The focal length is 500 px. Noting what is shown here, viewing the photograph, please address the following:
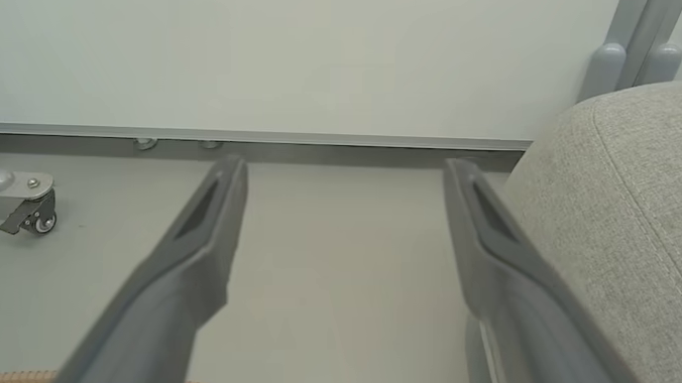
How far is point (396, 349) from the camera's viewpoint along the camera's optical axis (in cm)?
57.7

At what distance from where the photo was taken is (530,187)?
0.377 meters

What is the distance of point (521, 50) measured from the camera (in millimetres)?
609

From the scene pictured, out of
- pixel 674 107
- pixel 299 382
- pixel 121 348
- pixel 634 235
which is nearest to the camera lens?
pixel 121 348

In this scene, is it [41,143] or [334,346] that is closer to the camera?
[334,346]

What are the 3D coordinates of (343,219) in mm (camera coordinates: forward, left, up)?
(711, -3, -39)

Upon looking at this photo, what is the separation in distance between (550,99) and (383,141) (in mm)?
232

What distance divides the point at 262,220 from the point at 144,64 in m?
0.271

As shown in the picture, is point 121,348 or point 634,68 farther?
point 634,68

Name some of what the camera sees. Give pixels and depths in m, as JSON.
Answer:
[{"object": "seat", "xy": [650, 245], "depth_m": 0.271}]

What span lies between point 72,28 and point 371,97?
1.337ft

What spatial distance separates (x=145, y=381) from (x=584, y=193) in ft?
1.024

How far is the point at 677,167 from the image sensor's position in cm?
29.0

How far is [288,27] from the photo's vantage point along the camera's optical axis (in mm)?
599

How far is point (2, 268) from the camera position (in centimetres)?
64.9

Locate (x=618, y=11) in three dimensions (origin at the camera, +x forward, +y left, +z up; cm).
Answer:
(56.9, -32.9, 21.2)

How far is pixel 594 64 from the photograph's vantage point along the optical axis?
60.9 cm

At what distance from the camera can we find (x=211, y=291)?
0.292 ft
